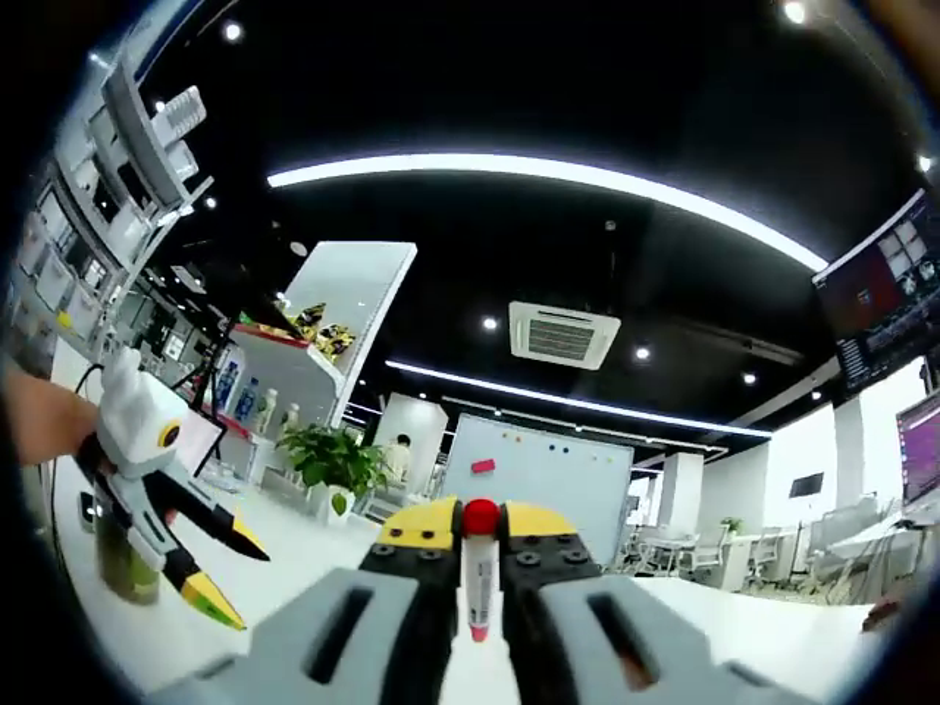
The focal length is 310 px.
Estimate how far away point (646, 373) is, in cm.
380.7
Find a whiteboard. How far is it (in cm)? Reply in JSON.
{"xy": [569, 476], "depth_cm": 132.6}
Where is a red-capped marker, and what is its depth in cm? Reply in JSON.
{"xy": [481, 513], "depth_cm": 10.1}
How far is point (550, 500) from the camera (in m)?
1.28
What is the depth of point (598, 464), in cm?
133.7
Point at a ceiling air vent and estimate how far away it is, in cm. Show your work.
Location: (547, 334)
Endpoints: (510, 327), (610, 345)
Span in the image = √((610 − 510)² + (345 − 327)²) = 102 px
Physical span ≈ 93.0 cm
Depth = focal length × physical span ÷ span in the image = 310 × 93.0 ÷ 102 = 282.6 cm
